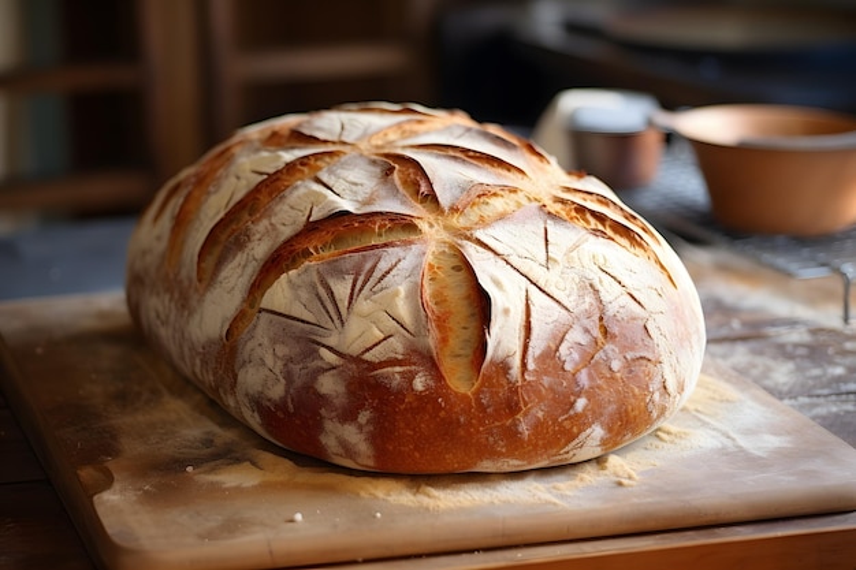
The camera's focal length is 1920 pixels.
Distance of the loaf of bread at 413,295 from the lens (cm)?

83.2 cm

